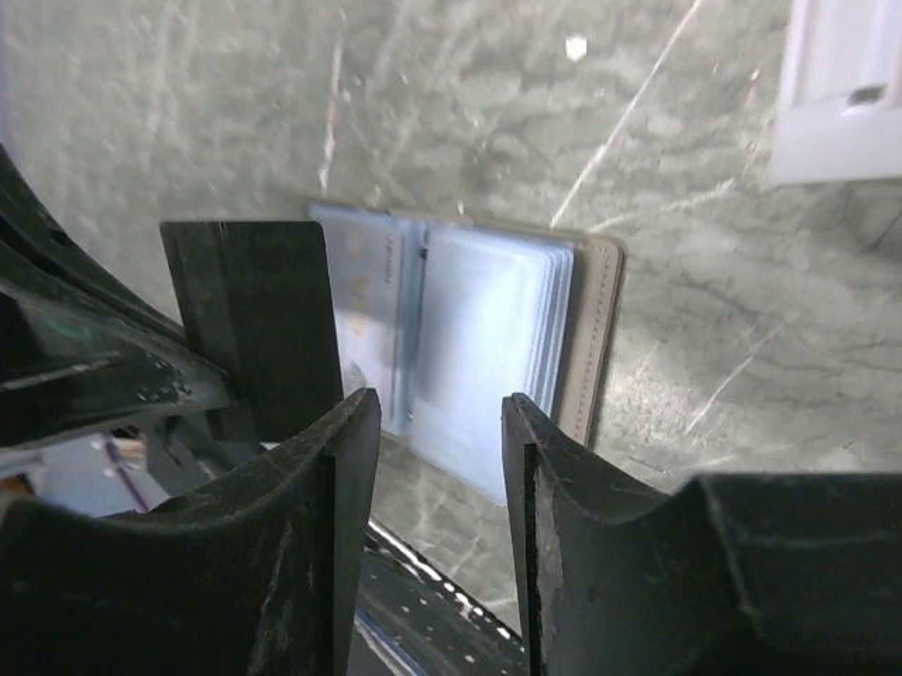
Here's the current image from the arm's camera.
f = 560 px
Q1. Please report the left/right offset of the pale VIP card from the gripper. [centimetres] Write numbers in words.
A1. left: four centimetres

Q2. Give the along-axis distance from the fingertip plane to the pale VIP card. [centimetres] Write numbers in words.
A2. ten centimetres

